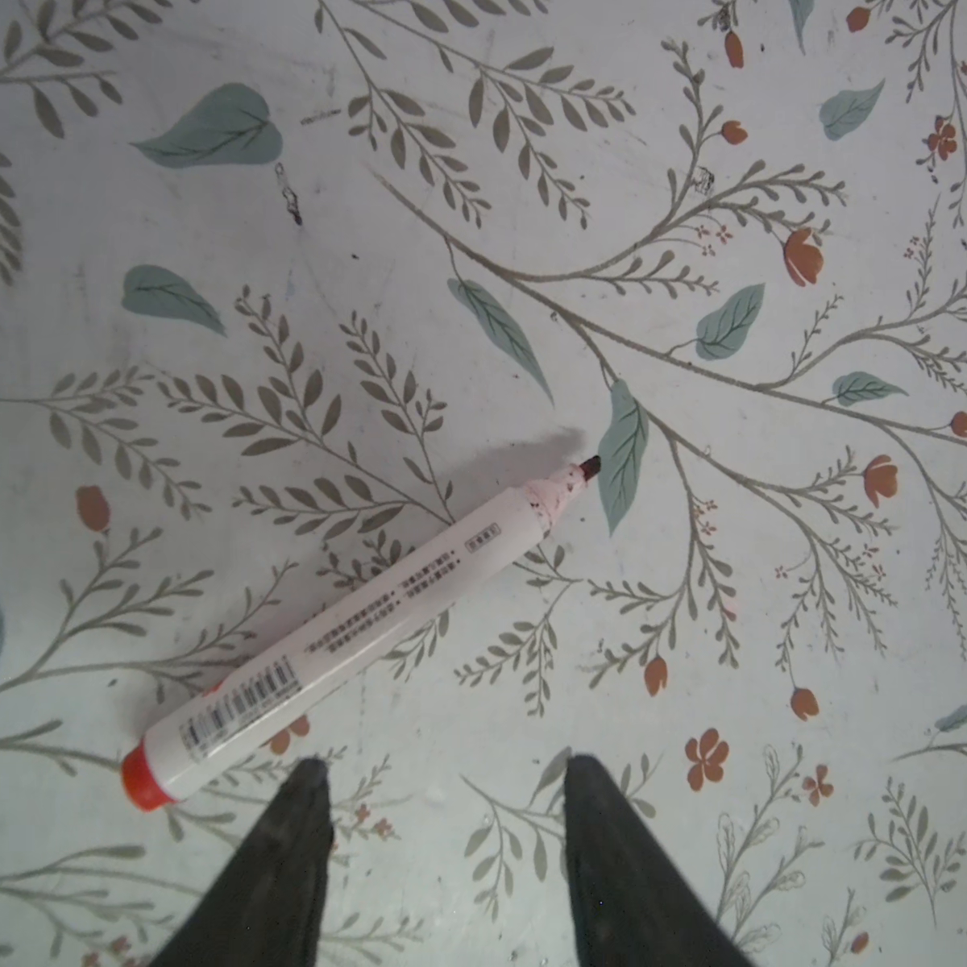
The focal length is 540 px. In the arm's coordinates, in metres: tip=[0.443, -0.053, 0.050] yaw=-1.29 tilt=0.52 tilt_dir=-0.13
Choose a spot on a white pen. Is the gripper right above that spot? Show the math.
White pen: at (362, 623)
Spot straight below the gripper: (407, 686)
Error right in the image ≈ -0.013 m
Error up in the image ≈ 0.019 m
Image right, in the arm's axes = (cos(yaw), sin(yaw)) = (cos(-1.29), sin(-1.29)) = (0.277, -0.961)
Image up, in the arm's axes = (-sin(yaw), cos(yaw)) = (0.961, 0.277)
Move = error right × image right + error up × image up = -0.013 × (0.277, -0.961) + 0.019 × (0.961, 0.277) = (0.015, 0.018) m
Goal = tip + move = (0.443, -0.053) + (0.015, 0.018) = (0.458, -0.035) m
Length of the move = √(0.015² + 0.018²) = 0.023 m
Lined up (within 0.02 m)? 0.023 ≥ 0.02, so no
